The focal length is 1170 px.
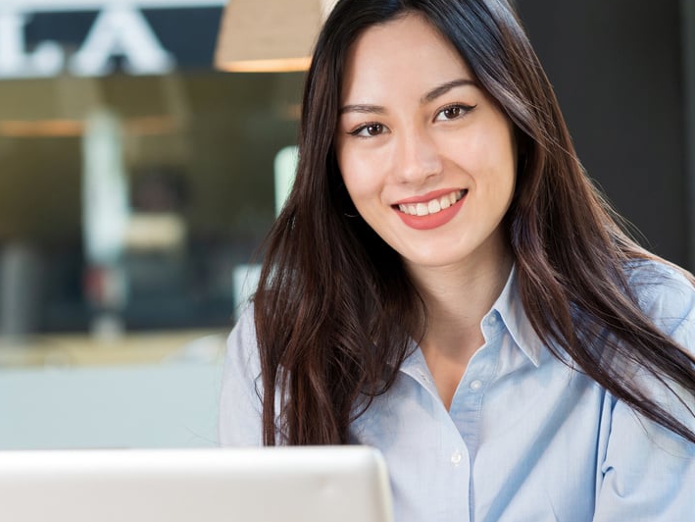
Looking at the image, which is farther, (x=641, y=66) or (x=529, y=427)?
(x=641, y=66)

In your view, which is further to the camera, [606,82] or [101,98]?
[101,98]

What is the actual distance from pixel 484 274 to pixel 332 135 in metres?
0.29

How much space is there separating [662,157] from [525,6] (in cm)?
49

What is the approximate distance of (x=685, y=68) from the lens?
2.78 metres

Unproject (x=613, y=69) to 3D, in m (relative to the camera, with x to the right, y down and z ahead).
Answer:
(0.64, -0.46, 2.81)

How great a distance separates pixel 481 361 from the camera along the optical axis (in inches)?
59.6

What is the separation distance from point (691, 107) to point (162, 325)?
5.89 m

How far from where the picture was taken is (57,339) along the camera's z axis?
8224mm

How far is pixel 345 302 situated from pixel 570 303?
0.31 meters

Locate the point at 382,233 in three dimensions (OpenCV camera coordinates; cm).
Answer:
(5, -4, 152)

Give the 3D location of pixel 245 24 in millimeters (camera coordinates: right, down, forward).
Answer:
(-227, -526, 2594)

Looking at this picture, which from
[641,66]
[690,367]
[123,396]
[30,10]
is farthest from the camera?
[30,10]

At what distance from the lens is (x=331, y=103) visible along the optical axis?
59.2 inches

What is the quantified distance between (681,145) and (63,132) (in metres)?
6.48

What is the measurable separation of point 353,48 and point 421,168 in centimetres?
19

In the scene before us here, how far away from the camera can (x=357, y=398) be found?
157 cm

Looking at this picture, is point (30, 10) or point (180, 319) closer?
point (30, 10)

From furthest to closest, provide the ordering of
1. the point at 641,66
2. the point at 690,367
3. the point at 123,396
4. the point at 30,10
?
1. the point at 30,10
2. the point at 123,396
3. the point at 641,66
4. the point at 690,367

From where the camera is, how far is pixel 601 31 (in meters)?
2.81

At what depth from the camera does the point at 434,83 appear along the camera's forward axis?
4.75 ft

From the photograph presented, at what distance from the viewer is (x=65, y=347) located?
26.7ft

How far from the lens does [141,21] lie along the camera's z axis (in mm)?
6145
